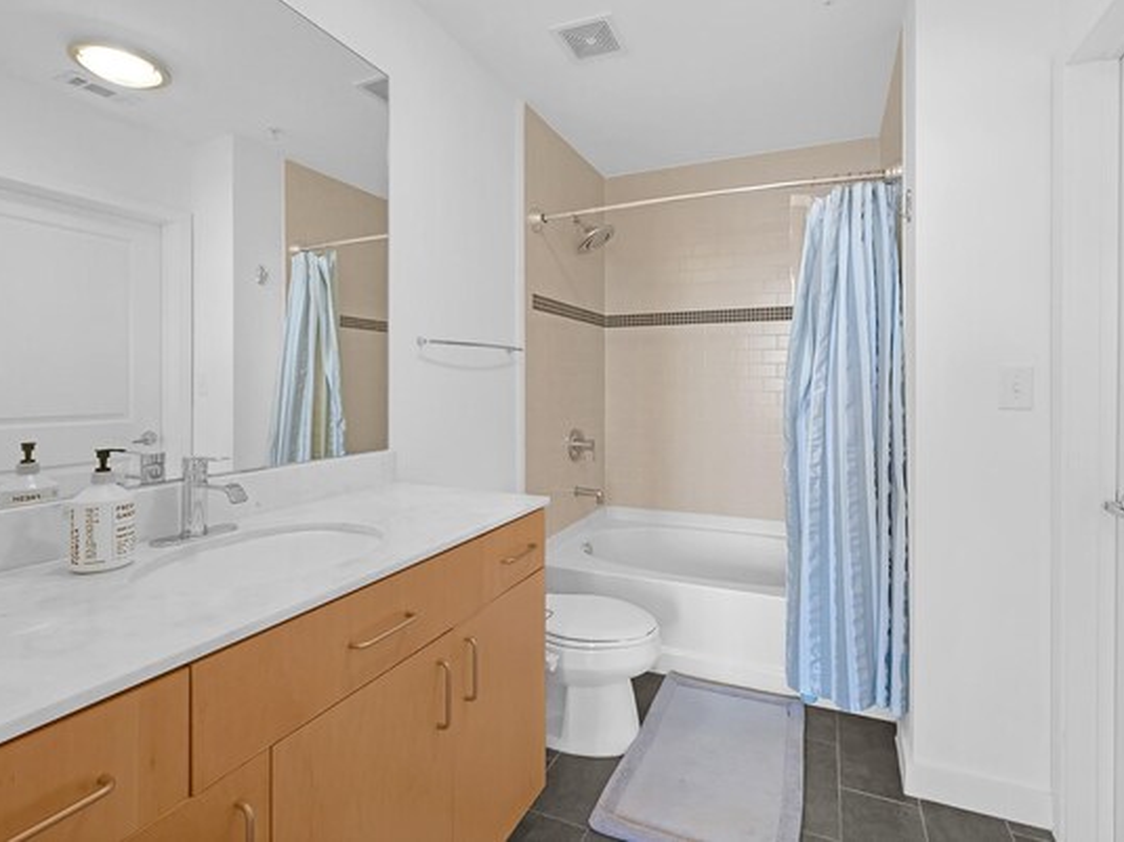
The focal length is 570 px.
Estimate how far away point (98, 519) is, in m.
0.923
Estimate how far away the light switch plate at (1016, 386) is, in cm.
153.6
